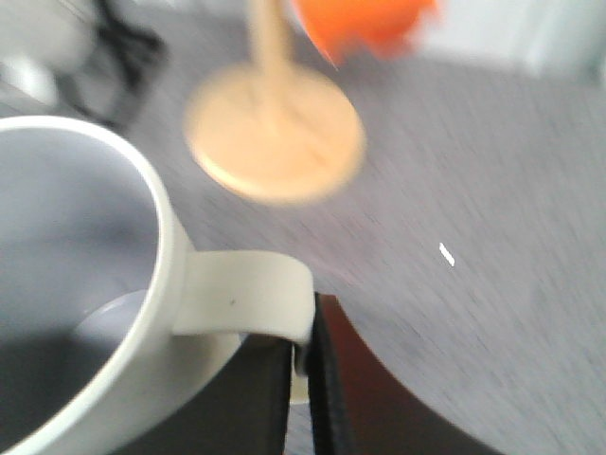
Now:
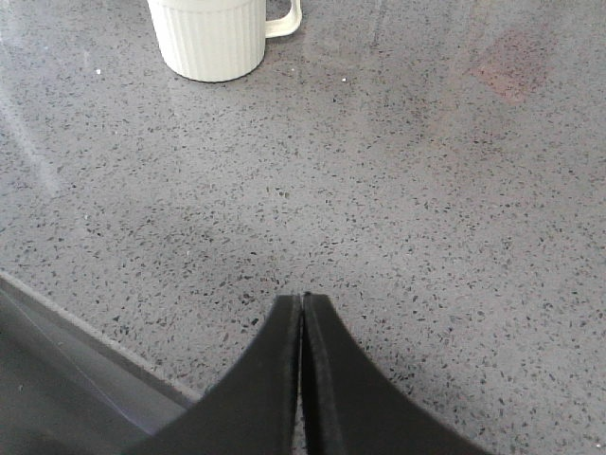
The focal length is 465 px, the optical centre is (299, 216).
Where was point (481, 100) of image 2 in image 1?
out of view
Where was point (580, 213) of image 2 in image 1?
out of view
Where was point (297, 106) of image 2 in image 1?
out of view
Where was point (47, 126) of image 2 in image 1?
out of view
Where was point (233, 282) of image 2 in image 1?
out of view
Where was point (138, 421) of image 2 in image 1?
out of view
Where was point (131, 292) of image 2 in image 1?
out of view
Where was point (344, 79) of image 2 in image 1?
out of view
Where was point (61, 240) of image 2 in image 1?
out of view
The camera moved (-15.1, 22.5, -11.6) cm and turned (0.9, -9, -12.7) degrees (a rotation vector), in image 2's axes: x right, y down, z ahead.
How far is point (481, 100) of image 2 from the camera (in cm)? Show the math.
In image 1: out of view, so can't triangulate
Estimated depth: about 33.5 cm
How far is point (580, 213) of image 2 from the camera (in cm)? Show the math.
In image 1: out of view, so can't triangulate
Estimated depth: about 27.8 cm
